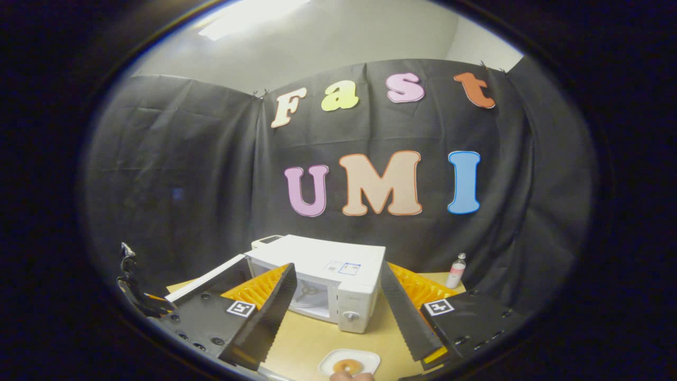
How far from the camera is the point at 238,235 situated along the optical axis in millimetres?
965

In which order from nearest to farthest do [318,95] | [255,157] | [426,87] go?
[426,87], [318,95], [255,157]

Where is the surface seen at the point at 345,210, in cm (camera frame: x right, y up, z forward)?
(2.7, -8.9, 80.4)

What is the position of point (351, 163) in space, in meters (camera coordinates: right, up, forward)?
(0.056, 0.163, 0.772)

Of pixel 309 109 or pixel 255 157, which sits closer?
pixel 309 109

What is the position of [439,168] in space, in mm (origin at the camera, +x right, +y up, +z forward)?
(422, 124, 625)

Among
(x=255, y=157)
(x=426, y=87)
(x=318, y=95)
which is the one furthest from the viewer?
(x=255, y=157)

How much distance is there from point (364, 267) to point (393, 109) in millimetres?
737

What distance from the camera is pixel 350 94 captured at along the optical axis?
75.1cm

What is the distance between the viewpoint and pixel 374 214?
0.752 m

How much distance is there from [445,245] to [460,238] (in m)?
0.085

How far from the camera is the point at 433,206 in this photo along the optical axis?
65.0cm

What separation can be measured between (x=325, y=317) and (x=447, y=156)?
81.4 cm

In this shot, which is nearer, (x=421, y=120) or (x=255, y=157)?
(x=421, y=120)

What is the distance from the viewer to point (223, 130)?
0.906 meters

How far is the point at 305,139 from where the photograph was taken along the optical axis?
86.0 centimetres

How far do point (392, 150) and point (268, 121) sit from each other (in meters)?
0.824

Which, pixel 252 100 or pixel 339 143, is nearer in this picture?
pixel 339 143

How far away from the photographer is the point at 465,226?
59.9 centimetres

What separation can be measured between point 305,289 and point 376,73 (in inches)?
46.55

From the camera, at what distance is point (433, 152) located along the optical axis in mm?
629

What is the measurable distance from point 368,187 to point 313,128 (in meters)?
0.457

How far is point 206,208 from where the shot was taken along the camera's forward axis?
88.9cm
